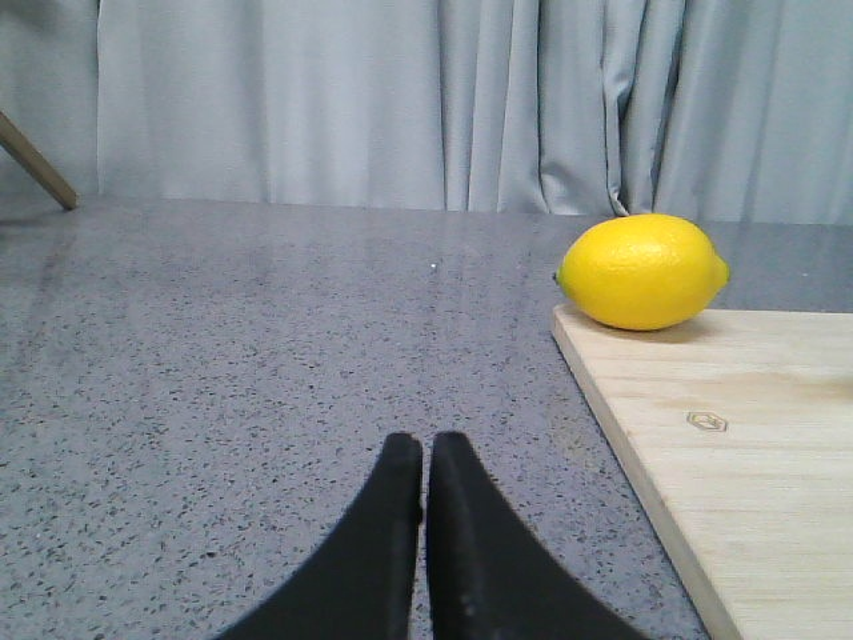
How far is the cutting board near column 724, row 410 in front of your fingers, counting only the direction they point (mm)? Around 168 mm forward.
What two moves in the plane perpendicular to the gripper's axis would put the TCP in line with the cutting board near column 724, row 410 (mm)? It's 140 mm right and 85 mm down.
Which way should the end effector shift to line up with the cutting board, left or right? My answer: right.
